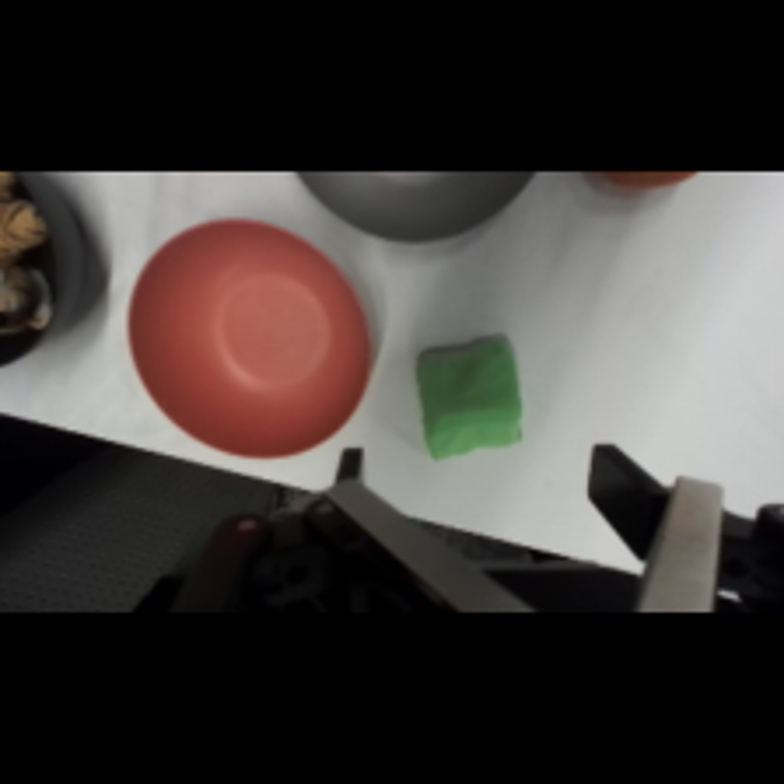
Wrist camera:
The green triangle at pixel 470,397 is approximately 7.6 cm in width.
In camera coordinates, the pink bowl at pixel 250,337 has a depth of 36.1 cm.
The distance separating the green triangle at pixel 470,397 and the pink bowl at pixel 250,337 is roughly 19.2 cm.
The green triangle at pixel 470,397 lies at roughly 32.7 cm from the camera.
